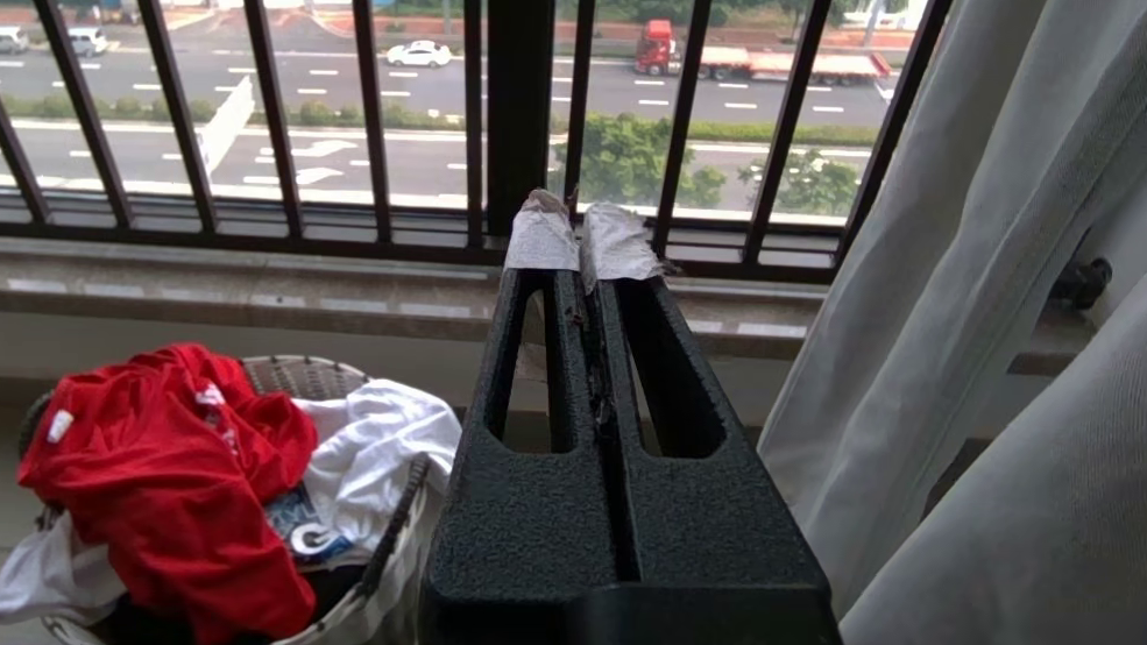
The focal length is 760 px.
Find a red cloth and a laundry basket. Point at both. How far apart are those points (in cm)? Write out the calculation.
Red cloth: pixel (164, 466), depth ≈ 68.9 cm
Laundry basket: pixel (366, 623), depth ≈ 70.2 cm
Offset across the image ≈ 23.7 cm
Depth offset = 70.2 − 68.9 = 1.3 cm
Distance = √(offset across the image² + depth offset²) = √(23.7² + 1.3²) = 23.7 cm
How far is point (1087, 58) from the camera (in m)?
0.34
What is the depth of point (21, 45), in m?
0.96
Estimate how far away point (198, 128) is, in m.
1.02
